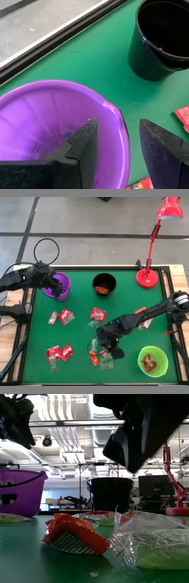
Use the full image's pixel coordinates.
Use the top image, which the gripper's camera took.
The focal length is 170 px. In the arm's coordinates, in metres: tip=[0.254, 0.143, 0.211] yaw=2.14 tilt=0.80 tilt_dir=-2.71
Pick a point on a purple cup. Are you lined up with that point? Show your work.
Purple cup: pixel (34, 130)
Going straight down, the gripper lands at: (93, 158)
Gap right in the picture: about -0.098 m
Gap up in the picture: about 0.036 m
Picture right, in the arm's axes = (cos(yaw), sin(yaw)) = (cos(2.14), sin(2.14)) = (-0.539, 0.842)
Picture up, in the arm's axes = (-sin(yaw), cos(yaw)) = (-0.842, -0.539)
Move = gap right * picture right + gap up * picture up = -0.098 * (-0.539, 0.842) + 0.036 * (-0.842, -0.539) = (0.023, -0.102) m
Goal = tip + move = (0.254, 0.143) + (0.023, -0.102) = (0.277, 0.041) m
Distance to move = sqrt(0.023^2 + (-0.102)^2) = 0.105 m
Lined up (within 0.02 m)? 0.105 >= 0.02, so no
